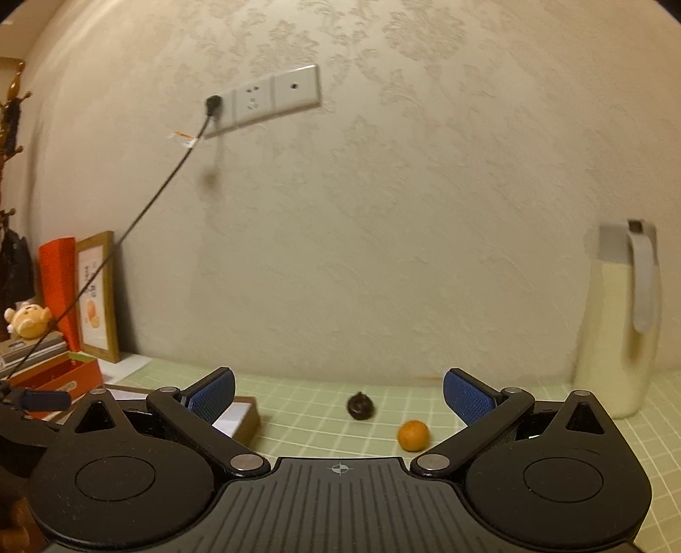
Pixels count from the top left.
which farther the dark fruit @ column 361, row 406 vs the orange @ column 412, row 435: The dark fruit
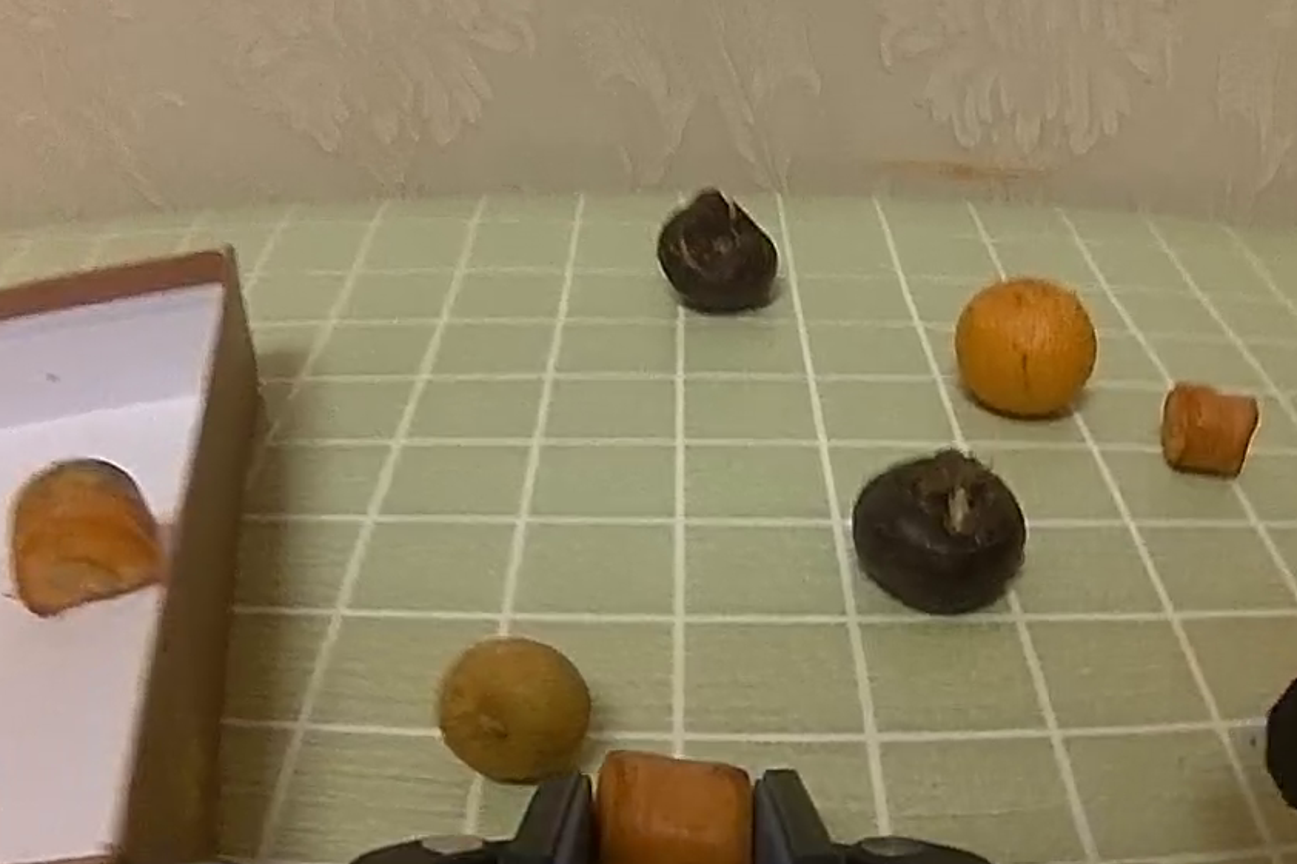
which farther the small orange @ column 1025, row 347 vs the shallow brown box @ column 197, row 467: The small orange
